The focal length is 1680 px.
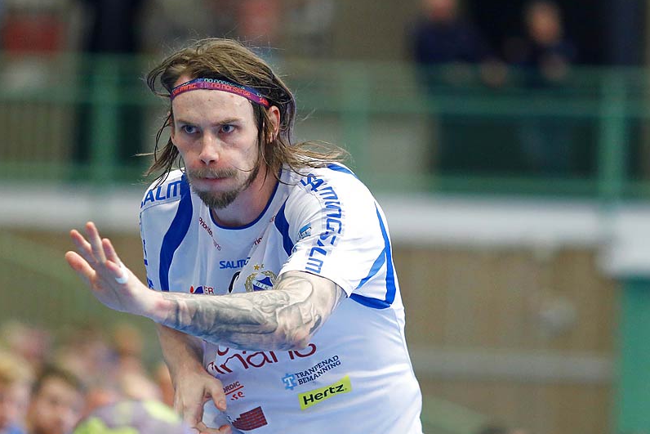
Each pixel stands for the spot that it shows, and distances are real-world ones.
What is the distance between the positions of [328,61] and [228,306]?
56.5 ft

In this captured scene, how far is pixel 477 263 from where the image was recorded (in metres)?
17.6

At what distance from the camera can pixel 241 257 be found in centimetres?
505

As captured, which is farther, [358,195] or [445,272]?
[445,272]

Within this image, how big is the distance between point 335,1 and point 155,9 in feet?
7.60

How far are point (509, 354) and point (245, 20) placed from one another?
608cm

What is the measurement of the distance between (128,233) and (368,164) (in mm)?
2606

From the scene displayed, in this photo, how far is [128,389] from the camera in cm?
933

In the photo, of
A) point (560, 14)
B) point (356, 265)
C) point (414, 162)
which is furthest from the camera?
point (560, 14)

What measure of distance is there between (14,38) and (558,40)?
6.97 metres

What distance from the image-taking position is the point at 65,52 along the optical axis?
2125 centimetres

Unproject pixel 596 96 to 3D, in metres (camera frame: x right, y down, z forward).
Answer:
(2.86, -1.26, 17.63)

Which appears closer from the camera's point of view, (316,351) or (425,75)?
(316,351)

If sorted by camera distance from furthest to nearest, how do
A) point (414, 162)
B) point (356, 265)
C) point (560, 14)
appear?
point (560, 14) → point (414, 162) → point (356, 265)

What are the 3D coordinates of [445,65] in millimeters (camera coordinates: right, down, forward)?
(1287, -1614, 17915)

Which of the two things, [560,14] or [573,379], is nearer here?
[573,379]

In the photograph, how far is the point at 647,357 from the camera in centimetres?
1777

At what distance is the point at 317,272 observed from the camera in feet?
15.3

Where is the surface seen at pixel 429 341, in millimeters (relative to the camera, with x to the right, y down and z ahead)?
(1099, 1310, 17706)

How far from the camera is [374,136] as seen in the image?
17.5m

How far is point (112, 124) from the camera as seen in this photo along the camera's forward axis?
17625 millimetres

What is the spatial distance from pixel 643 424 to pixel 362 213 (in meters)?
13.4

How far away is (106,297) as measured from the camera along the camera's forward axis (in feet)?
14.4
